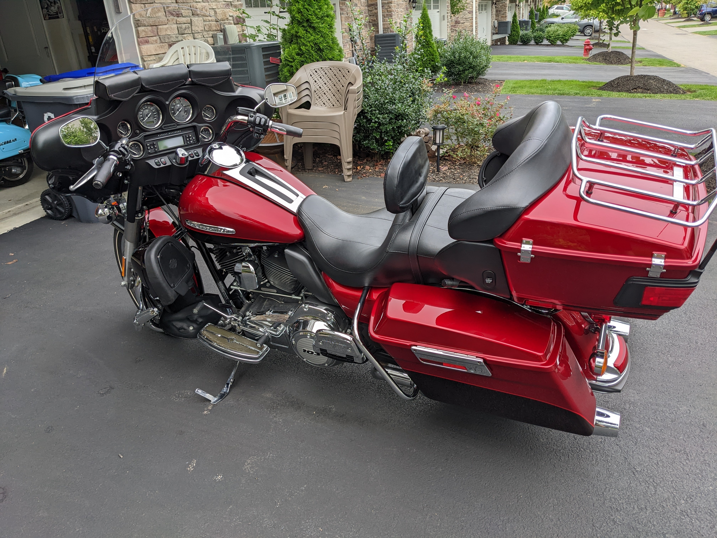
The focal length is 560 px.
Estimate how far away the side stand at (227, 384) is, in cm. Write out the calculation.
Opposite edges: (195, 392), (239, 362)
True size: about 22.8 cm
Apparent size = sqrt((239 - 195)^2 + (392 - 362)^2) = 53 px
Distance = focal length * true size / apparent size = 560 * 22.8 / 53 = 240.9 cm
